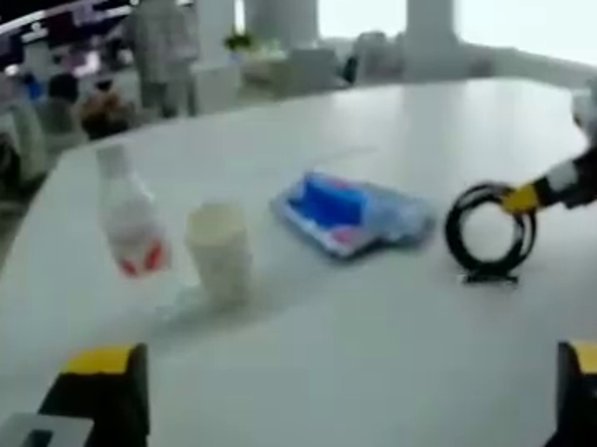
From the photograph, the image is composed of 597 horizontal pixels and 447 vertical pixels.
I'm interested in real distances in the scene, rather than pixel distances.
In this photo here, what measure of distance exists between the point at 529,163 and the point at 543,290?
39.8 centimetres

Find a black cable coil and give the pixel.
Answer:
[490, 234]

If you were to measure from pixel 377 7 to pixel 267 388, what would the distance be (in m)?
4.001

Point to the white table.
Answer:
(350, 376)

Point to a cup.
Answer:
(221, 254)

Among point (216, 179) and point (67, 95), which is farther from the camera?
point (67, 95)

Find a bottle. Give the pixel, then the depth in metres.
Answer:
(131, 216), 0.268 metres

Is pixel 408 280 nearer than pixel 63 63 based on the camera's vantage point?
Yes

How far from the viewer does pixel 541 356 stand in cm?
23.5

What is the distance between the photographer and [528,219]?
1.035ft

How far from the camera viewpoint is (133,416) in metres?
0.079

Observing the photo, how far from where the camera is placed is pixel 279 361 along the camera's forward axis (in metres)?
0.279

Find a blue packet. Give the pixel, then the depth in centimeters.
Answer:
(347, 212), 42.6 centimeters

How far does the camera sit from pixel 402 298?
328 millimetres

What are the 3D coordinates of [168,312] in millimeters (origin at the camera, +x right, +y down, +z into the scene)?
(-135, 91, 338)

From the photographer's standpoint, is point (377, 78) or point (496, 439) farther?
point (377, 78)

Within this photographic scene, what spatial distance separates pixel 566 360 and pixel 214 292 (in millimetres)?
299

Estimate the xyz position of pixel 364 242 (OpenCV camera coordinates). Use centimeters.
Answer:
(7.4, 2.2, 39.6)

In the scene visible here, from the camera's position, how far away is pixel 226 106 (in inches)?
123.82

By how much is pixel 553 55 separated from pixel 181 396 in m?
2.760

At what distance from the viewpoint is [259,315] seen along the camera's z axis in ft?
1.074

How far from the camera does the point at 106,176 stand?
255 millimetres
